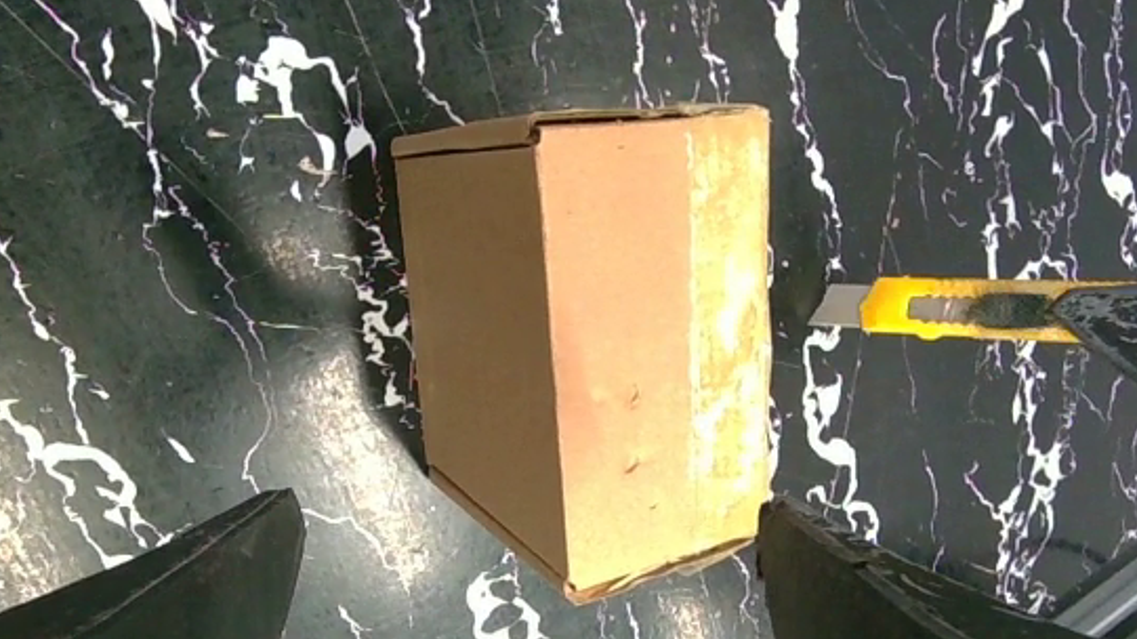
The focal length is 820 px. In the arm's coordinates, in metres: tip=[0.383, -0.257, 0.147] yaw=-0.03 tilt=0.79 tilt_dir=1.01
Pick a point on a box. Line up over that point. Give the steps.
Box: pixel (585, 246)
Spot straight below the gripper: (340, 385)
Gap right in the picture: about 0.028 m
Gap up in the picture: about 0.047 m
Picture right, in the arm's axes = (cos(yaw), sin(yaw)) = (cos(-0.03), sin(-0.03)) = (1.000, -0.030)
Picture up, in the arm's axes = (-sin(yaw), cos(yaw)) = (0.030, 1.000)
Move = gap right * picture right + gap up * picture up = 0.028 * (1.000, -0.030) + 0.047 * (0.030, 1.000) = (0.029, 0.046) m
Goal = tip + move = (0.383, -0.257) + (0.029, 0.046) = (0.412, -0.211) m
Length of the move = sqrt(0.029^2 + 0.046^2) = 0.054 m
Already lined up (within 0.02 m)? 0.054 >= 0.02, so no
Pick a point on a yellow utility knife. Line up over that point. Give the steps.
Yellow utility knife: pixel (902, 305)
Spot straight below the gripper: (340, 385)
Gap right in the picture: about 0.212 m
Gap up in the picture: about 0.023 m
Picture right, in the arm's axes = (cos(yaw), sin(yaw)) = (cos(-0.03), sin(-0.03)) = (1.000, -0.030)
Picture up, in the arm's axes = (-sin(yaw), cos(yaw)) = (0.030, 1.000)
Move = gap right * picture right + gap up * picture up = 0.212 * (1.000, -0.030) + 0.023 * (0.030, 1.000) = (0.213, 0.017) m
Goal = tip + move = (0.383, -0.257) + (0.213, 0.017) = (0.596, -0.240) m
Length of the move = sqrt(0.213^2 + 0.017^2) = 0.214 m
Already lined up (within 0.02 m)? 0.214 >= 0.02, so no
